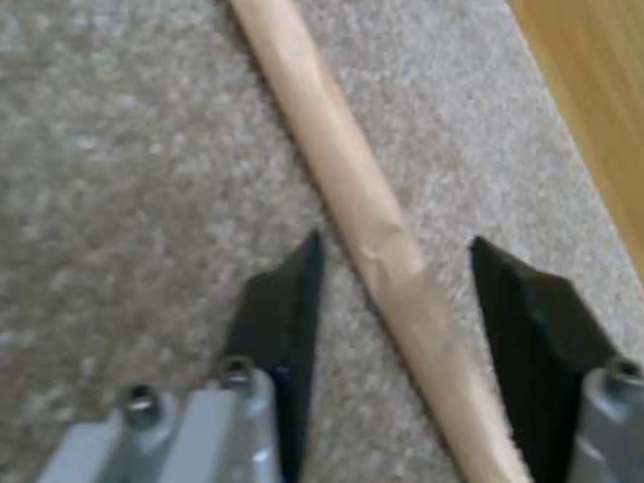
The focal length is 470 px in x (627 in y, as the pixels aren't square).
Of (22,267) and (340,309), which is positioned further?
(340,309)

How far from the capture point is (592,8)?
1.000 feet

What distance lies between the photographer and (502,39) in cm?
30.0

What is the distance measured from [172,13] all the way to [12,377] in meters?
0.082

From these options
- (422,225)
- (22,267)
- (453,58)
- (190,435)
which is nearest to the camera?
(190,435)

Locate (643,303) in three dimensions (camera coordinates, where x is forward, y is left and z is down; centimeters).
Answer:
(30.6, -21.6, 3.1)

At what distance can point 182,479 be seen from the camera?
0.203 ft

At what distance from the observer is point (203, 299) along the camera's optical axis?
11.0cm

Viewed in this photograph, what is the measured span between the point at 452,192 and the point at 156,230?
0.415 ft

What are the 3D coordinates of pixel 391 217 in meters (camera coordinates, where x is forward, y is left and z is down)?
(0.135, -0.020, -0.005)

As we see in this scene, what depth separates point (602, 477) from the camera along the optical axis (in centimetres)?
7.7

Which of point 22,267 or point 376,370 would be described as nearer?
point 22,267

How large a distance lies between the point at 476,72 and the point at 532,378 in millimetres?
190

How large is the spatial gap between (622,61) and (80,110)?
31.9cm

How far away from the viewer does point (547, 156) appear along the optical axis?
0.283 metres

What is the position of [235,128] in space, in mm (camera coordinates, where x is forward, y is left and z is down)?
(134, 23, -23)

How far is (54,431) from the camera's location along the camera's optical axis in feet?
0.274

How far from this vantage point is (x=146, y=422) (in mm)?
73

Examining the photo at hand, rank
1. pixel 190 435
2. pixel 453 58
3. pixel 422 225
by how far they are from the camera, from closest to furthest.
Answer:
pixel 190 435 → pixel 422 225 → pixel 453 58

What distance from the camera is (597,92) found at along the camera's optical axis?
31.1 cm

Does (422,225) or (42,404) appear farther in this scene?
(422,225)

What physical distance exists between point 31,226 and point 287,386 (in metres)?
0.054

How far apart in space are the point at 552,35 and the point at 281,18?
0.843ft
